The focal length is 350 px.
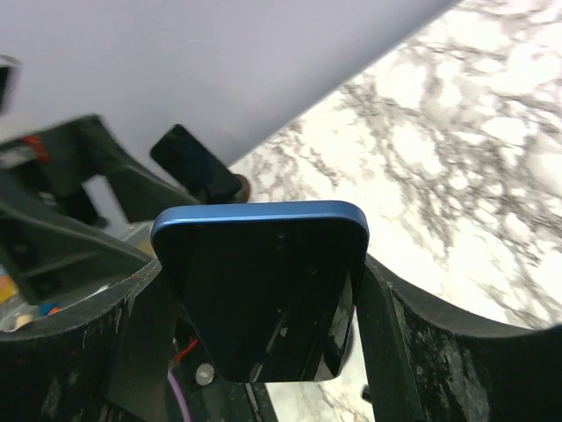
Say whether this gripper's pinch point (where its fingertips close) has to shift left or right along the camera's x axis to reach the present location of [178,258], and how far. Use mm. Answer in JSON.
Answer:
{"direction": "left", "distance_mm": 30}

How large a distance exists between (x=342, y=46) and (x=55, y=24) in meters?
0.45

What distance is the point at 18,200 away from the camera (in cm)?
20.4

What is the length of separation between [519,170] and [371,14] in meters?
0.38

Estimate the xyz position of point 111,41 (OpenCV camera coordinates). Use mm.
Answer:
(-247, -245, 488)

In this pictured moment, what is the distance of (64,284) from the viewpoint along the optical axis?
22.8cm

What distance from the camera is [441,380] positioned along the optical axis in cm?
6.1

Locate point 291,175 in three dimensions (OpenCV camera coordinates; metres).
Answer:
(0.013, -0.064, 0.594)

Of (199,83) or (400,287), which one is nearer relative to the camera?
(400,287)

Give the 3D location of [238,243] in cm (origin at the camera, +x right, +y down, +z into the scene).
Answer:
(-1.5, 1.0, 11.3)

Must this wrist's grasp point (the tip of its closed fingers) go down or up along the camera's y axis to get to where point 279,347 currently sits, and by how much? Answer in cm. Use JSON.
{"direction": "down", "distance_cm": 4.1}

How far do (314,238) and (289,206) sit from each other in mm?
14

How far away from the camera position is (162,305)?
0.393ft

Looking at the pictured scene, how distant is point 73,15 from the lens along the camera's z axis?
0.45m

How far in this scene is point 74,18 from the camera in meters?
0.45

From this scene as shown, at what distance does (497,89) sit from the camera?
1.621 feet

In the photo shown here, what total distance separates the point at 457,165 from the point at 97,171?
1.428 ft

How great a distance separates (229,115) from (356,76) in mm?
245

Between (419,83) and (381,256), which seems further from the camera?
(419,83)

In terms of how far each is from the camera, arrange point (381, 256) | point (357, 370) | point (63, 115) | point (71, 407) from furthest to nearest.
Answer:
point (63, 115), point (381, 256), point (357, 370), point (71, 407)

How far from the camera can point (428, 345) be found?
6.5cm

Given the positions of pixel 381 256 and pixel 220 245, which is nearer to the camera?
pixel 220 245

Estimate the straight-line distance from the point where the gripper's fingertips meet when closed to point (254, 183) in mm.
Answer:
483

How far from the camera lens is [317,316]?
140 mm

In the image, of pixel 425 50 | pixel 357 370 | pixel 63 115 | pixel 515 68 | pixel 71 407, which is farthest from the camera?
pixel 425 50

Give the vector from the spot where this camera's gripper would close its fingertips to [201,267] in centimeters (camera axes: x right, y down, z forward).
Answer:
(-2.2, -0.1, -2.9)

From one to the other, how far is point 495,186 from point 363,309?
1.303 ft
